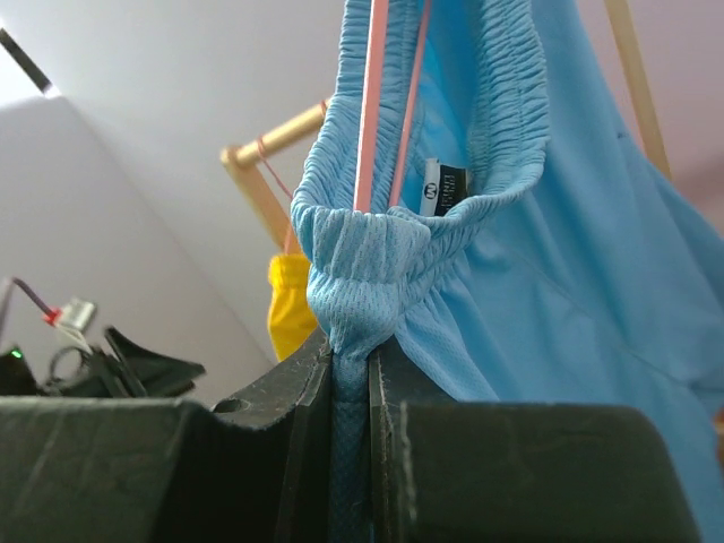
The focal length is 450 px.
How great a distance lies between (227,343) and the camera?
123.7cm

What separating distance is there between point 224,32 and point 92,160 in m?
0.483

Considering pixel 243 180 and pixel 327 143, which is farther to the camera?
pixel 243 180

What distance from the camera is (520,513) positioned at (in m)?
0.029

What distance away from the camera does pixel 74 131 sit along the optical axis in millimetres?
1025

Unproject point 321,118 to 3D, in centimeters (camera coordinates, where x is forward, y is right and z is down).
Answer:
(58.5, -6.5, -20.0)

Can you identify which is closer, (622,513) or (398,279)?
(622,513)

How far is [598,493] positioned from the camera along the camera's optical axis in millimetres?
30

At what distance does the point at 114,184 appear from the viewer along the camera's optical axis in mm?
1078

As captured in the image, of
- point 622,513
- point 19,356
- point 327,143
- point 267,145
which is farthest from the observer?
point 267,145

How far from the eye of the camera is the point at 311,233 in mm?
109

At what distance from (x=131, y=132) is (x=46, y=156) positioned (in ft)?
0.594

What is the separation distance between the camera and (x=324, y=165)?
13.6 centimetres

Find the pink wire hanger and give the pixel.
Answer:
[373,102]

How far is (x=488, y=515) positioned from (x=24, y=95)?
4.150 ft

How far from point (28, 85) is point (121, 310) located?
0.534m

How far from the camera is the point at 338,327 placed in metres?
0.104

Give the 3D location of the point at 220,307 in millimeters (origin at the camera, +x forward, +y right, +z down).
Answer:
(1247, -424, 106)
